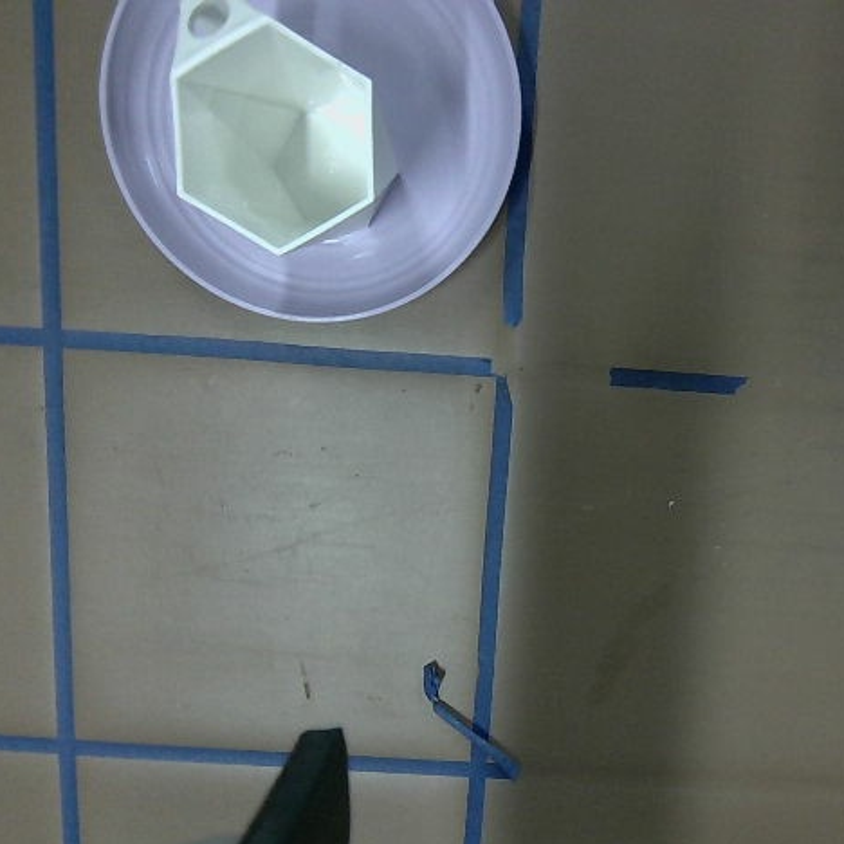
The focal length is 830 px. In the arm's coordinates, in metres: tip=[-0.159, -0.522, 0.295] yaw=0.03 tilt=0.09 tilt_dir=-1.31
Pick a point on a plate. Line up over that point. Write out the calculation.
Plate: pixel (446, 197)
Going straight down, the gripper lands at: (553, 437)
Error right in the image ≈ -0.053 m
Error up in the image ≈ 0.127 m
Image right, in the arm's axes = (cos(yaw), sin(yaw)) = (cos(0.03), sin(0.03)) = (1.000, 0.030)
Image up, in the arm's axes = (-sin(yaw), cos(yaw)) = (-0.030, 1.000)
Move = error right * image right + error up * image up = -0.053 * (1.000, 0.030) + 0.127 * (-0.030, 1.000) = (-0.057, 0.125) m
Target = tip + move = (-0.159, -0.522) + (-0.057, 0.125) = (-0.216, -0.397) m
Distance to move = sqrt((-0.057)^2 + 0.125^2) = 0.137 m
Lined up already (within 0.02 m)? 0.137 >= 0.02, so no
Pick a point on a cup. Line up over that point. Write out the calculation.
Cup: pixel (278, 139)
Going straight down, the gripper lands at: (553, 437)
Error right in the image ≈ -0.136 m
Error up in the image ≈ 0.155 m
Image right, in the arm's axes = (cos(yaw), sin(yaw)) = (cos(0.03), sin(0.03)) = (1.000, 0.030)
Image up, in the arm's axes = (-sin(yaw), cos(yaw)) = (-0.030, 1.000)
Move = error right * image right + error up * image up = -0.136 * (1.000, 0.030) + 0.155 * (-0.030, 1.000) = (-0.141, 0.151) m
Target = tip + move = (-0.159, -0.522) + (-0.141, 0.151) = (-0.300, -0.371) m
Distance to move = sqrt((-0.141)^2 + 0.151^2) = 0.207 m
Lined up already (within 0.02 m)? 0.207 >= 0.02, so no
